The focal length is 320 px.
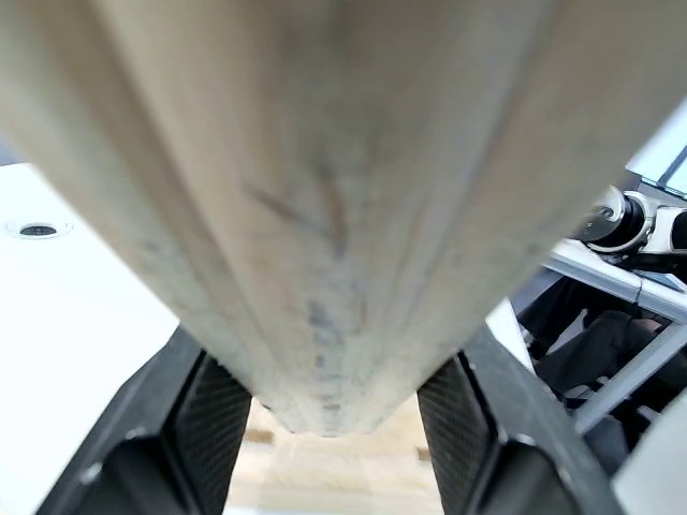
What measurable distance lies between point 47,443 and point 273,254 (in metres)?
0.243

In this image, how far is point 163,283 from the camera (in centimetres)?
4.8

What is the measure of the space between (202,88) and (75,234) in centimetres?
41.5

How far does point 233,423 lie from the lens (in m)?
0.070

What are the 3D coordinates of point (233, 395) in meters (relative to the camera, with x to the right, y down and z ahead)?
(-0.023, 0.026, 0.069)

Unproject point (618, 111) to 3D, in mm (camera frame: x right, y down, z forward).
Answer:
(28, -17, 33)

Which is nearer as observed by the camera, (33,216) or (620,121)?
(620,121)

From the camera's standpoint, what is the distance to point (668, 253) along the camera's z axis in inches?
13.11

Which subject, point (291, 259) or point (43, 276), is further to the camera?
point (43, 276)

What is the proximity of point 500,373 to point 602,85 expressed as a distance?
0.151 ft

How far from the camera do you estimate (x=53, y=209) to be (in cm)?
36.4

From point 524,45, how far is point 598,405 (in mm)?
1170

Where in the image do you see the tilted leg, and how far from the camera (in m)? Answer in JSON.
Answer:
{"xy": [322, 215], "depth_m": 0.040}

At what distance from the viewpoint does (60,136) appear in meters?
0.033

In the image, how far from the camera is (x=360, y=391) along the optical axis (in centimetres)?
7.3

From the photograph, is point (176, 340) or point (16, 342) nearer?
point (176, 340)

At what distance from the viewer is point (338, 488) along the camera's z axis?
0.628 feet

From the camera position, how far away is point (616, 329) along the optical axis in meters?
0.975
